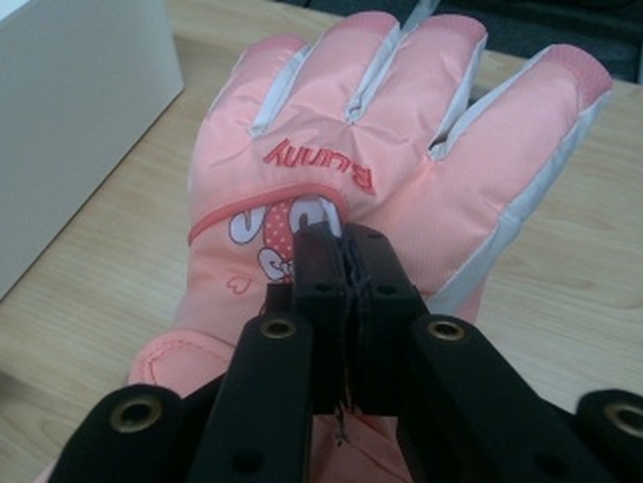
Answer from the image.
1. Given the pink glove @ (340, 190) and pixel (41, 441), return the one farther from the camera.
pixel (41, 441)
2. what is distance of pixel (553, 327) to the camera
11.7 inches
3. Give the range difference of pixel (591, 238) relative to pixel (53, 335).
2.5 inches
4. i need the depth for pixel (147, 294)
11.6 inches
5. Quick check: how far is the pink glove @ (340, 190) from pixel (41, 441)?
9.4 inches
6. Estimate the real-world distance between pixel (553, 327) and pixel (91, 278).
12.5 inches
